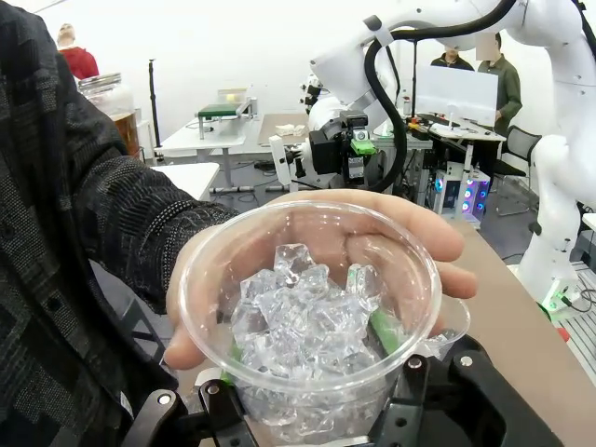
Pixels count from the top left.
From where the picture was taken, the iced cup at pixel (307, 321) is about 0.13 meters away.
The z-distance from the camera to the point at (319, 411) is 0.10 meters.
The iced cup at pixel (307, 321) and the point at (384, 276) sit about 0.04 meters from each other.
